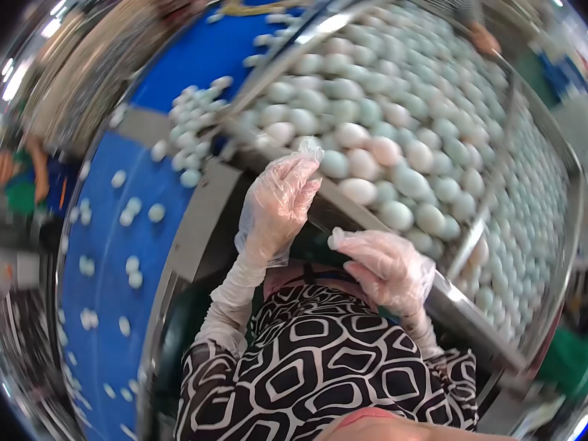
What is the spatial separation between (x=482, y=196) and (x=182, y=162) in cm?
77.3

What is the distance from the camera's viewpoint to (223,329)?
32.2 cm

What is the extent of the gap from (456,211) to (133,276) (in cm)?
89.6

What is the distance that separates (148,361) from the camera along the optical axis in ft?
1.839

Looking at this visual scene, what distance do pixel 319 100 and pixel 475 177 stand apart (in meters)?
0.346

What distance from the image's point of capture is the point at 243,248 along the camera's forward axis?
1.054 feet

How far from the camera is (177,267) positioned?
0.586 meters

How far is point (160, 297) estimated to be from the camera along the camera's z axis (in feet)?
1.893

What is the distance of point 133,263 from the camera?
60.1 centimetres

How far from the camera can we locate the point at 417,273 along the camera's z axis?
23.7 cm

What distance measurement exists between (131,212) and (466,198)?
3.096 feet

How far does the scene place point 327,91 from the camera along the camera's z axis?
15.24 inches

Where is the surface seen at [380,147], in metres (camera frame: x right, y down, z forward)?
(0.147, -0.128, 0.355)

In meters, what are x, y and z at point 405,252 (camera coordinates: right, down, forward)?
(0.129, 0.037, 0.238)

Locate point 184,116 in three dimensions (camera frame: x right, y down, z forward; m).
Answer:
(-0.376, -0.354, 0.644)

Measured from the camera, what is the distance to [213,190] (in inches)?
23.37

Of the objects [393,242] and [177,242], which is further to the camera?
[177,242]

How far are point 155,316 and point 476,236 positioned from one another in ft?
2.862

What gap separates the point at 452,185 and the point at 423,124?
0.136 m
